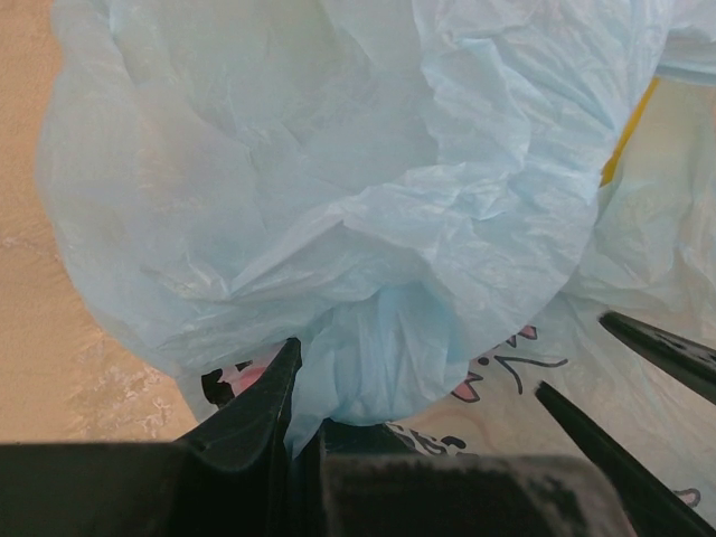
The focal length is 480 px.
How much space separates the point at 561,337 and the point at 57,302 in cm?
27.9

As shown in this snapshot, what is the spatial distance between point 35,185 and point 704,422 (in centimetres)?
43.2

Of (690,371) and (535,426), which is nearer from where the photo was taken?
(690,371)

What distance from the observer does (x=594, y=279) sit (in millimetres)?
243

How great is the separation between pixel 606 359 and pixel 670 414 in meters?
0.10

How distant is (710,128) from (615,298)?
0.09 metres

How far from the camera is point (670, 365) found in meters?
0.14

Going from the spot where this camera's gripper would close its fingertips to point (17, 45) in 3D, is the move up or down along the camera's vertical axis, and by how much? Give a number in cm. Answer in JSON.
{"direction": "up", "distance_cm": 14.4}

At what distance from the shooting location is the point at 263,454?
0.07 metres

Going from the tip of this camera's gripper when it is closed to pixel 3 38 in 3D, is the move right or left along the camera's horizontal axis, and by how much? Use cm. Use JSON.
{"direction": "left", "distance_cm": 17.2}

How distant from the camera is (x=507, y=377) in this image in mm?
259

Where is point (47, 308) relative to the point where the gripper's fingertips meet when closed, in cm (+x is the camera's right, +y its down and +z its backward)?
(-16.6, -0.3, -12.2)

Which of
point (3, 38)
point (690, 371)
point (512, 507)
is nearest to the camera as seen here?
point (512, 507)

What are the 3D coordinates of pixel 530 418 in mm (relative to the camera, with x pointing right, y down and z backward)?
(96, 83, -269)

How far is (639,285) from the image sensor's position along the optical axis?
24.7 cm

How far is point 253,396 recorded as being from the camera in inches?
3.81

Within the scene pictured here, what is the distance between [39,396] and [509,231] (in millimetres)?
294

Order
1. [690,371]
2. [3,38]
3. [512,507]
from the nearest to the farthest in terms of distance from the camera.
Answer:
[512,507] → [690,371] → [3,38]

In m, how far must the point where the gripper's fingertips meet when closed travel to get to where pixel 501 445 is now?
0.18

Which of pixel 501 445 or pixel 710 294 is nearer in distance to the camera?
pixel 710 294

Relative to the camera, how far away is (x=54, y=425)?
28.1 cm

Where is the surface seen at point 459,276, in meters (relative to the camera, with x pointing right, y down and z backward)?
(0.022, 0.002, -0.105)

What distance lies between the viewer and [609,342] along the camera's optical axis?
0.25 m

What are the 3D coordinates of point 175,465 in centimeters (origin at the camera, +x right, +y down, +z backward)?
(-1.4, 1.5, -3.7)

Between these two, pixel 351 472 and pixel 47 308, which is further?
pixel 47 308

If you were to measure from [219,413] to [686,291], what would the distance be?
25.3 centimetres

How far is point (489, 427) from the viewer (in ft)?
0.91
